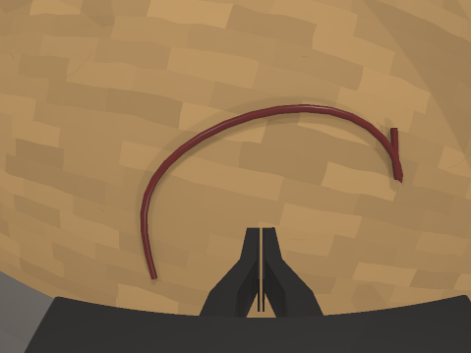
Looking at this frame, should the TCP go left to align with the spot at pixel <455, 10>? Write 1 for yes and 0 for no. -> 0
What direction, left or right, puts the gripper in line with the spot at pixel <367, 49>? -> Right.
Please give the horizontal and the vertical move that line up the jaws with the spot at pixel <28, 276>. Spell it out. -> Left: thirty centimetres, down: fifteen centimetres.
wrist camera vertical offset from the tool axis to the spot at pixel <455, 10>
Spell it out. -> Up: fourteen centimetres.
